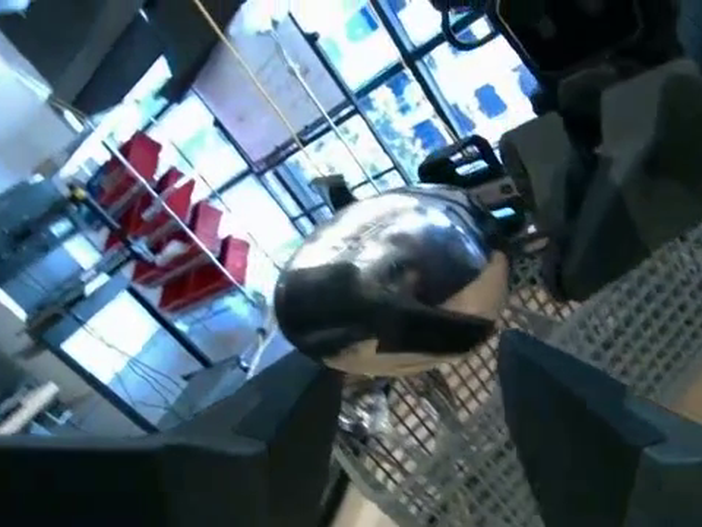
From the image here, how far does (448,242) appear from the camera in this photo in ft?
0.302

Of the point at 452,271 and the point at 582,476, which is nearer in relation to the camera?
the point at 582,476

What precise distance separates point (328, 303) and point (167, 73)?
3.708 m

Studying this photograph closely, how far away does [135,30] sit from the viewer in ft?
10.511

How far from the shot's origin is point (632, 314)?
1.005ft

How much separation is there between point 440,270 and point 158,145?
3.658m

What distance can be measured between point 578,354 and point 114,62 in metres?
3.844

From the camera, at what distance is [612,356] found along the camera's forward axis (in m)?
0.307

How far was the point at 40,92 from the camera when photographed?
3.586 metres

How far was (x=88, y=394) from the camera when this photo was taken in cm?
253.0

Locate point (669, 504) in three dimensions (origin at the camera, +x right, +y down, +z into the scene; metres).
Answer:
(0.034, 0.026, 0.048)

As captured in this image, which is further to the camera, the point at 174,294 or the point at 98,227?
the point at 174,294

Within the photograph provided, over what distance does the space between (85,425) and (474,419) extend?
2850mm

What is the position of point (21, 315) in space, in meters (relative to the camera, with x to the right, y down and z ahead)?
(-1.517, 0.241, 2.266)

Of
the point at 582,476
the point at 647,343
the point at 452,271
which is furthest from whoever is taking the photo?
the point at 647,343

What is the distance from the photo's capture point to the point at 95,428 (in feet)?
8.526

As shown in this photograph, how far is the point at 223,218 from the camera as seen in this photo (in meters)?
3.684

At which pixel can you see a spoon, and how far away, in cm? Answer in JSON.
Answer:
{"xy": [391, 286], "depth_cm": 8.8}
